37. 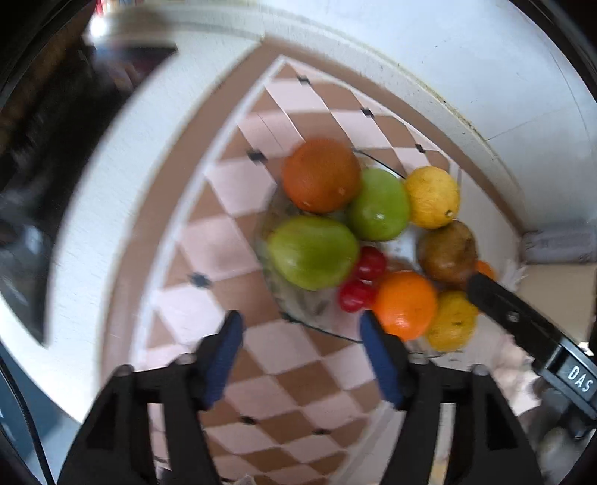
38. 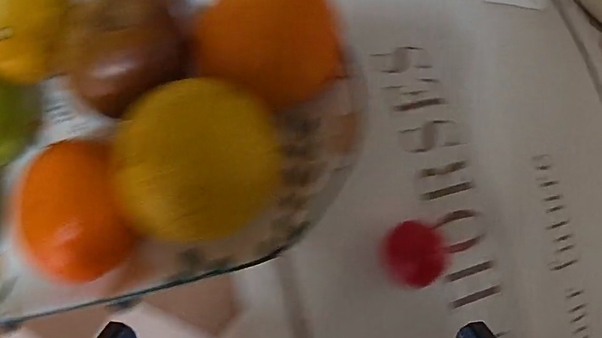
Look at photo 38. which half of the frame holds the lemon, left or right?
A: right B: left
B
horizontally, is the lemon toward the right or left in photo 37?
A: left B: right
B
